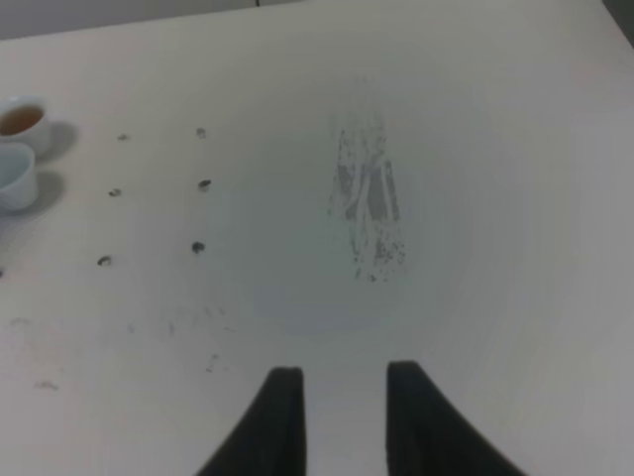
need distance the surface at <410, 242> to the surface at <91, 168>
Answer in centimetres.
That's roughly 30.3 cm.
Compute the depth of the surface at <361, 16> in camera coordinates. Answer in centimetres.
It's roughly 66.7 cm from the lens.
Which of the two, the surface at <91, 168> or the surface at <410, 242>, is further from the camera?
The surface at <91, 168>, I'd say.
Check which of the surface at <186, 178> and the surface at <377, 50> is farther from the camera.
That's the surface at <377, 50>.
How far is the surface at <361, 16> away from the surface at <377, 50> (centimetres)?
That's roughly 7.0 cm.
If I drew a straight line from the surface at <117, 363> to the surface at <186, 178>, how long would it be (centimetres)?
Around 18.2 cm, point to point.
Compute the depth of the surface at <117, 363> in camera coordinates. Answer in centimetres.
It's 41.8 cm away.
